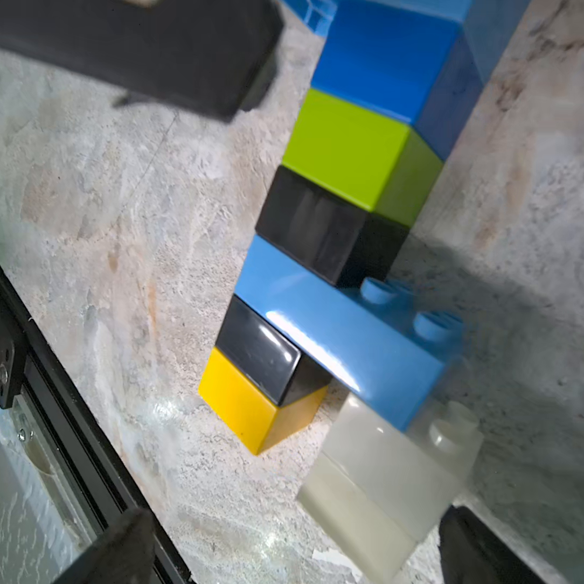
From the end effector fingertips to the blue square lego brick located at (396,61) it is 11 centimetres.
